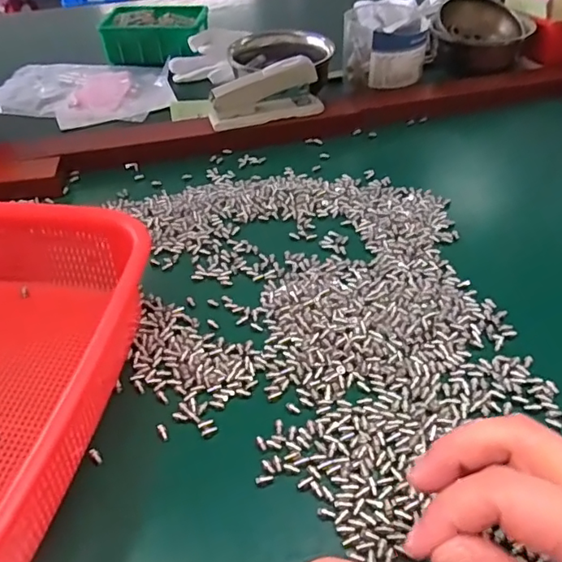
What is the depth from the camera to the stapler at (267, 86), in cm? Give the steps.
Edges: (210, 103), (317, 78)
True size across the line of sight ≈ 11.8 cm
Apparent size = √((317 - 210)² + (103 - 78)²) = 110 px
Focal length ≈ 530 px
Depth = focal length · true size / apparent size = 530 · 11.8 / 110 = 56.9 cm
